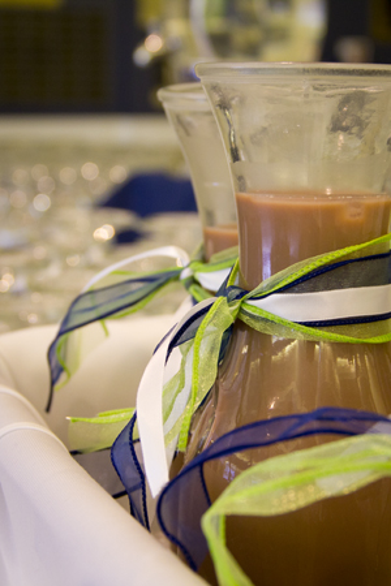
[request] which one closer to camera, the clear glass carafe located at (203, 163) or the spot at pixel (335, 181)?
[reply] spot at pixel (335, 181)
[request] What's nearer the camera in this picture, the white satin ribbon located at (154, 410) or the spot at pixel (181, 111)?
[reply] white satin ribbon located at (154, 410)
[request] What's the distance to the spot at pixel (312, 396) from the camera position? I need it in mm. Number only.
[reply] 359
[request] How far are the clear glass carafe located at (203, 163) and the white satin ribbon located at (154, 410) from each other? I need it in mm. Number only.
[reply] 146
